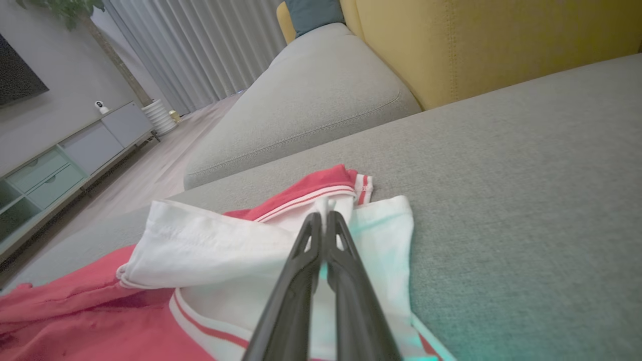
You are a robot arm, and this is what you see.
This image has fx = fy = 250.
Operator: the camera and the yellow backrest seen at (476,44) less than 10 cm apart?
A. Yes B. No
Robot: B
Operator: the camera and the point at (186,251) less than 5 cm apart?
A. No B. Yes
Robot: A
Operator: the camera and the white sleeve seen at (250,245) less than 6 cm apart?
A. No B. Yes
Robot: A
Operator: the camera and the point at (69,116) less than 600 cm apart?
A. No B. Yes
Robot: B
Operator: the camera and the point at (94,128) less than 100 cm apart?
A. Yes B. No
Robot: B
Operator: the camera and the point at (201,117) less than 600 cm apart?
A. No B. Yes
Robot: B
